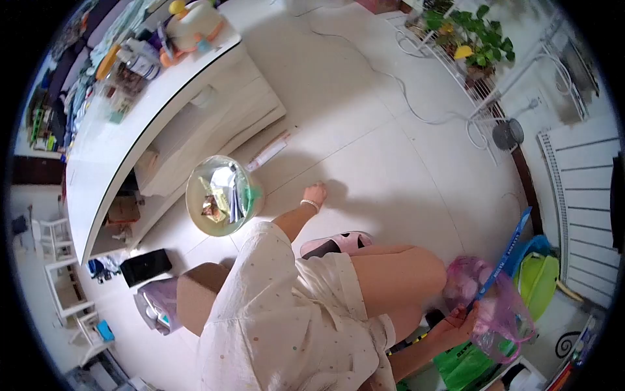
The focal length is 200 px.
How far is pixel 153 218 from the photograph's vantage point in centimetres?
70.6

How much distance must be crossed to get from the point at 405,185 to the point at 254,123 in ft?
1.898

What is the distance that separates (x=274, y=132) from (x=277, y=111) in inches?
3.94

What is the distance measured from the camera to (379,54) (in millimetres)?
664

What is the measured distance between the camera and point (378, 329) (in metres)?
0.467

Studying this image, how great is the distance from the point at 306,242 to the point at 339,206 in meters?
0.178

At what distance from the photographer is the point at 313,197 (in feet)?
2.003

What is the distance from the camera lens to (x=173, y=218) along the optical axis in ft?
2.674

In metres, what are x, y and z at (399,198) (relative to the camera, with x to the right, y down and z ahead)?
(0.303, -0.021, 0.694)

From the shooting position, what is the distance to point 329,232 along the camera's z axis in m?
0.708

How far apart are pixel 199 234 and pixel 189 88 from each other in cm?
67.9

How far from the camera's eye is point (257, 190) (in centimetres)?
72.7

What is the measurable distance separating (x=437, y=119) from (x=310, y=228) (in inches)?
26.44

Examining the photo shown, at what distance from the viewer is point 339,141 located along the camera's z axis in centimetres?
69.2

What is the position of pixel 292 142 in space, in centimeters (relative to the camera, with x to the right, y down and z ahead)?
(-8.9, -22.4, 71.6)

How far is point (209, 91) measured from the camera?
16.22 inches

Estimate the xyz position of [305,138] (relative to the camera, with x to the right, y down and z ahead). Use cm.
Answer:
(-4.1, -23.8, 70.9)

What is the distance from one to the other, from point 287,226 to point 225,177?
0.827 feet
